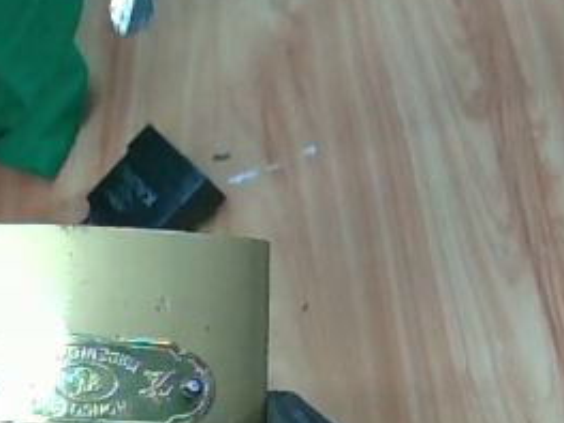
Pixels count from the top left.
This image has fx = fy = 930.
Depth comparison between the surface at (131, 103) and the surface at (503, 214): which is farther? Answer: The surface at (131, 103).
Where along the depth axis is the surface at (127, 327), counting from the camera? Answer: 5.3 in.
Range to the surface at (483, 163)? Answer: 15.0 in.
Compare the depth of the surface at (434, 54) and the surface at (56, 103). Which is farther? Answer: The surface at (56, 103).
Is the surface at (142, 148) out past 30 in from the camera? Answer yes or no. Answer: No.
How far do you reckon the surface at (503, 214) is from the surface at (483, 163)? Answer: 1.0 in.
